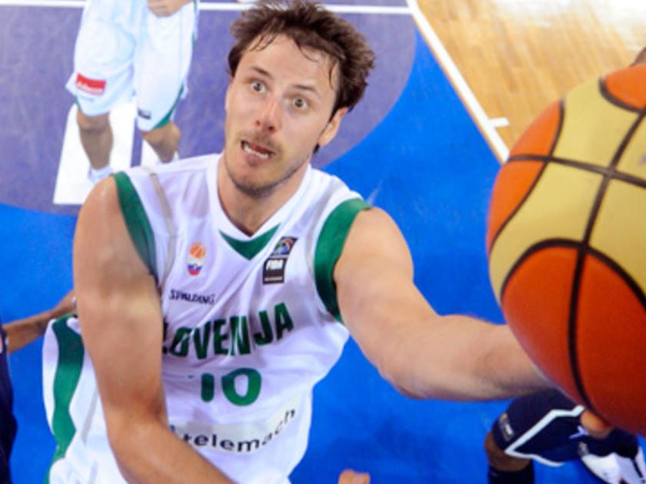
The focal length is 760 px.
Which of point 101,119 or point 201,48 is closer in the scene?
point 101,119

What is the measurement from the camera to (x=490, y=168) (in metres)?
5.14

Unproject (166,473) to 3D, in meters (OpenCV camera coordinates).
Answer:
(-0.43, 0.63, 2.07)

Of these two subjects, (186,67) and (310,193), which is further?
(186,67)

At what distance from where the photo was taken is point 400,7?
21.8ft

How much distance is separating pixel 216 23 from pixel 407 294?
4.81 metres

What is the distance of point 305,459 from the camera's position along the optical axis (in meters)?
3.59

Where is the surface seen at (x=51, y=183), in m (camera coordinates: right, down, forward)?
(-1.74, -0.37, 4.82)

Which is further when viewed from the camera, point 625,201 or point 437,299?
point 437,299

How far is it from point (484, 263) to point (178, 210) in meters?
2.72

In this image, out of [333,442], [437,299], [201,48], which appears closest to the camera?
[333,442]

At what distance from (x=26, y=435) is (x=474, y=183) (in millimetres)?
3087

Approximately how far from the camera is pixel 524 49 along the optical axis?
243 inches

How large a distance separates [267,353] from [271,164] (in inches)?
22.8

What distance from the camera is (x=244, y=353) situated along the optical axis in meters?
2.28

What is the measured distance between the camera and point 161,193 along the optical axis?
220cm

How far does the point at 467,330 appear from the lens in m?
1.57

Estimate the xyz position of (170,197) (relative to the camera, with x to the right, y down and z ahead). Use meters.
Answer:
(-0.45, -0.13, 2.21)

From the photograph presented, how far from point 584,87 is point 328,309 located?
3.61 ft

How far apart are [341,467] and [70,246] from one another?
2.12 m

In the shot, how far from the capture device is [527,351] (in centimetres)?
126

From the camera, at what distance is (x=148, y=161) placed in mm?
4966

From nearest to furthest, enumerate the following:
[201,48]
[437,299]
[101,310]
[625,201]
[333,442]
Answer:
[625,201], [101,310], [333,442], [437,299], [201,48]
